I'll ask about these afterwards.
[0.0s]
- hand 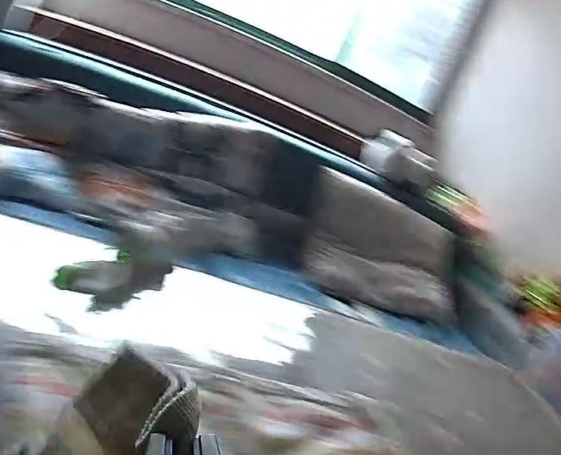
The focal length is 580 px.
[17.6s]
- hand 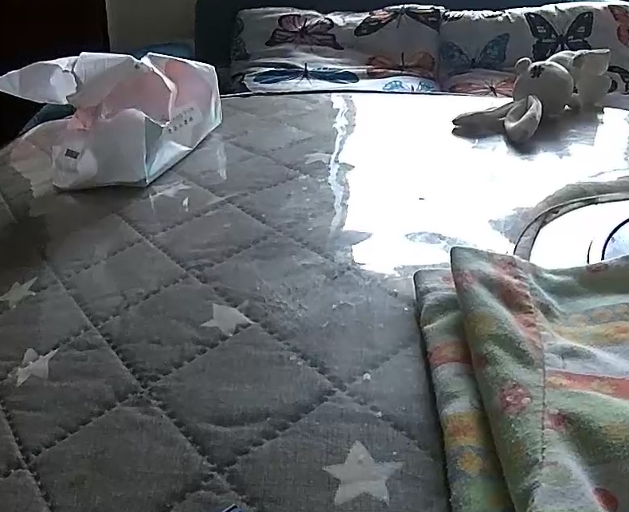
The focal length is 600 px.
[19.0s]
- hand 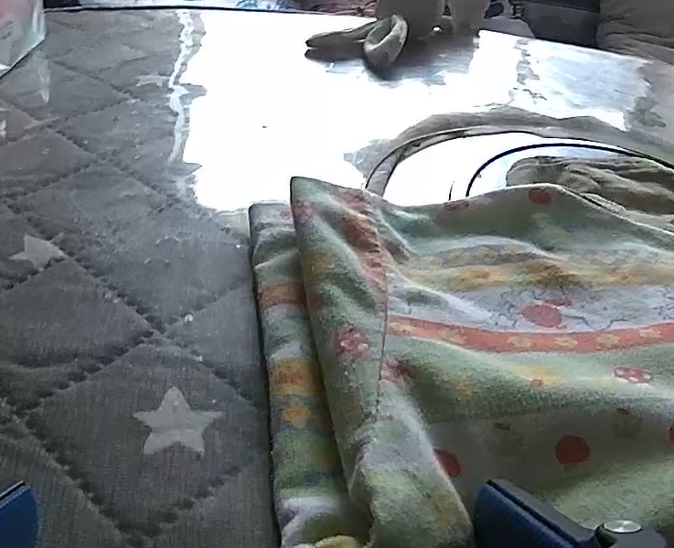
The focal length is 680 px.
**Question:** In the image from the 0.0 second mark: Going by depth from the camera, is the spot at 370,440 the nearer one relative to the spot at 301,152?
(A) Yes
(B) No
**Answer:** (A)

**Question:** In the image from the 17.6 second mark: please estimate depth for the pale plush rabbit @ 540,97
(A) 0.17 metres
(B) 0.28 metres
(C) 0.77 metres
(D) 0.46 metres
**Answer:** (D)

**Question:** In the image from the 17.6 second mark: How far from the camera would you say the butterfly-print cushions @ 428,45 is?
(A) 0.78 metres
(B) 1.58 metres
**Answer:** (B)

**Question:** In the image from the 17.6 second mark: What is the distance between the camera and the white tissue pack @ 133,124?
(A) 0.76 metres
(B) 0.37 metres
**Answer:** (B)

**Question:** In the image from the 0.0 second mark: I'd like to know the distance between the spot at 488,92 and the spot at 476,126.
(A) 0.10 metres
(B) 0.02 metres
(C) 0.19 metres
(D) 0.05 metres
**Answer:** (C)

